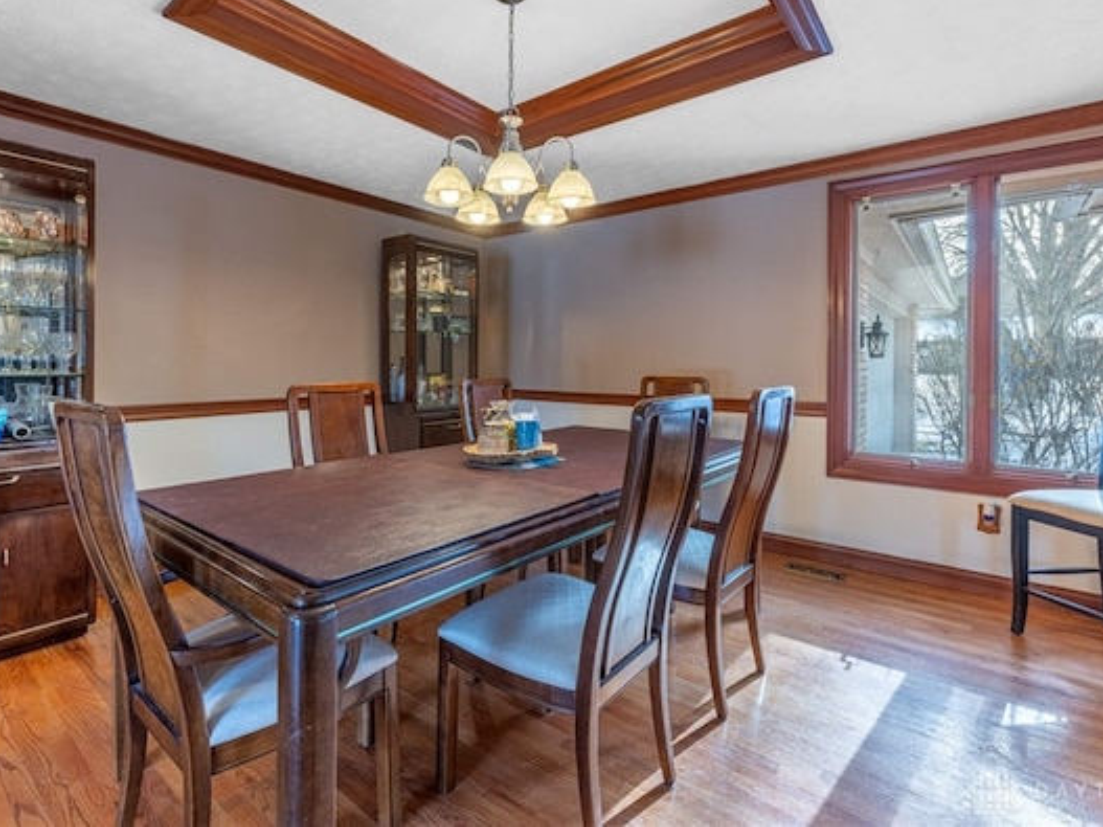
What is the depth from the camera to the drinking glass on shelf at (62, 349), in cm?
252.0
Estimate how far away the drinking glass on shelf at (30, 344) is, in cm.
249.2
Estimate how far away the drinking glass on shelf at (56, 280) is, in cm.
253.6
